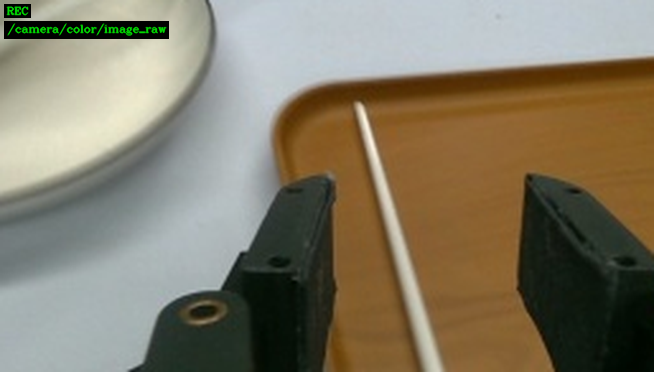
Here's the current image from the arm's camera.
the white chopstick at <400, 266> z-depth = 193 millimeters
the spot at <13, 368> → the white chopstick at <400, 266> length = 122 millimeters
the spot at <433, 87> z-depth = 250 millimeters
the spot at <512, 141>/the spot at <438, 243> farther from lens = the spot at <512, 141>
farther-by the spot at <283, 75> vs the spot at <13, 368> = 96 millimeters
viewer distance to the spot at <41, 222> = 200 millimeters
